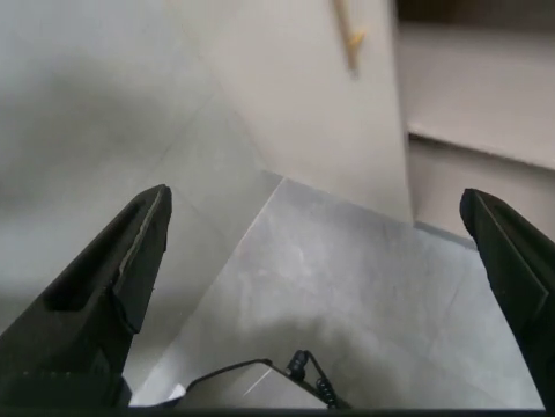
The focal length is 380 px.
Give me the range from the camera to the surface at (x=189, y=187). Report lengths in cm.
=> 82.0
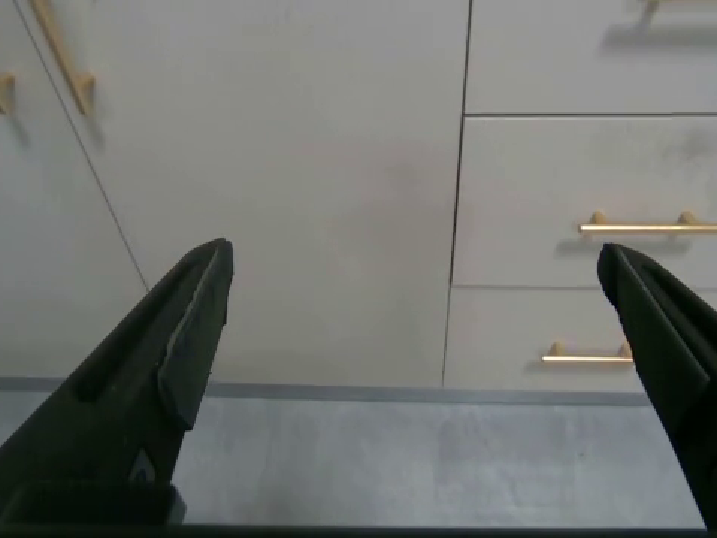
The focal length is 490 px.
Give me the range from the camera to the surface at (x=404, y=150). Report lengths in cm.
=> 46.8
